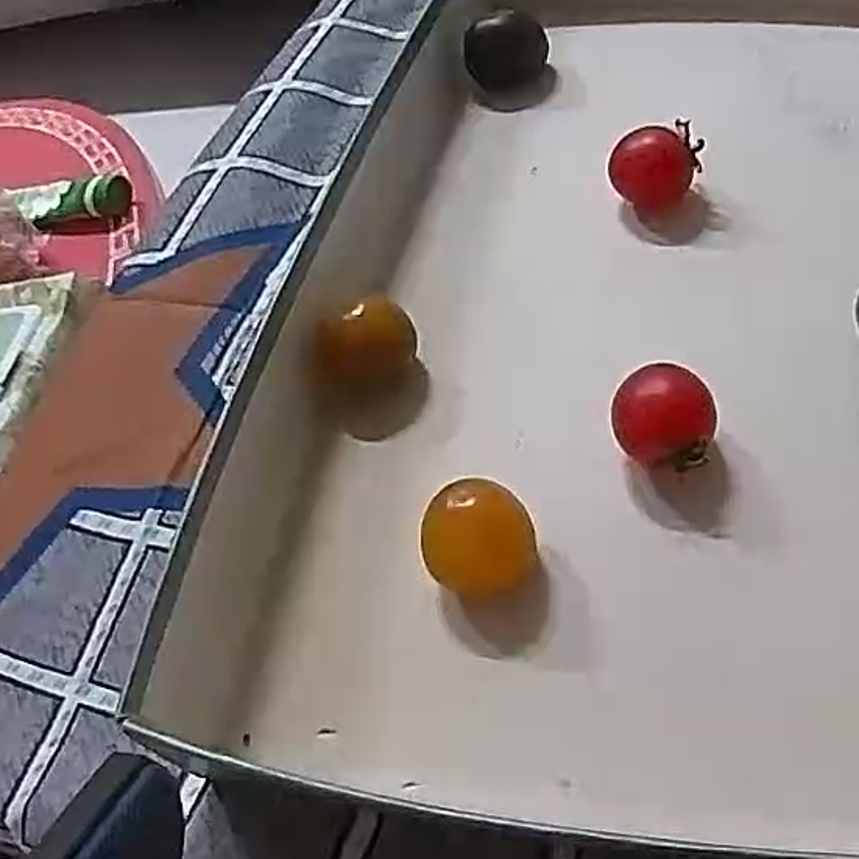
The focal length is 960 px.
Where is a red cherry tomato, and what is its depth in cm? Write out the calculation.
Pixel: (663, 417)
Opposite edges: (611, 416), (716, 416)
Apparent size = 716 - 611 = 105 px
Actual size ≈ 2.2 cm
Distance from the camera = focal length * actual size / apparent size = 960 * 2.2 / 105 = 20.1 cm
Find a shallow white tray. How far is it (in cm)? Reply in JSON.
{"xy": [784, 649], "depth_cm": 18.3}
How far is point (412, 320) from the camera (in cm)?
24.2
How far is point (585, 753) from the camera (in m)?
0.18
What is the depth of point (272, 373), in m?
0.20
